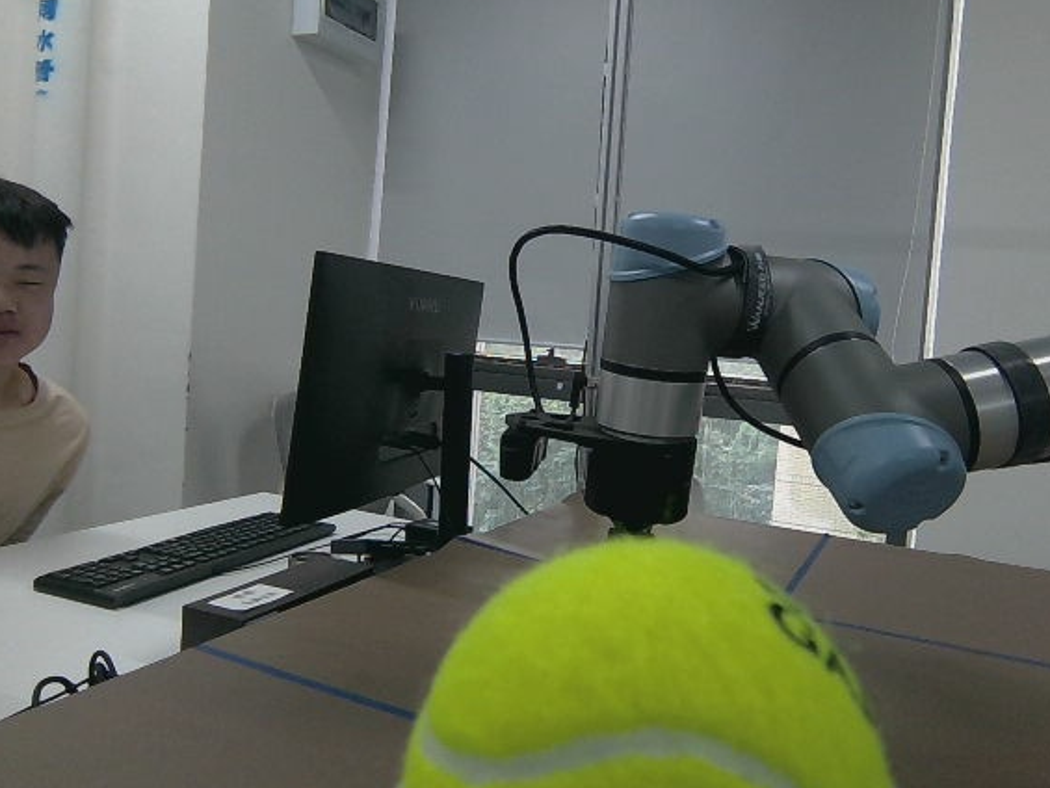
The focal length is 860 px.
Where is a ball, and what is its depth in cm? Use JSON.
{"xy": [643, 671], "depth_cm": 12.6}
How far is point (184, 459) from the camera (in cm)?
221.3
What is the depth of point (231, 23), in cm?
222.8
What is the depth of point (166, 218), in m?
2.206
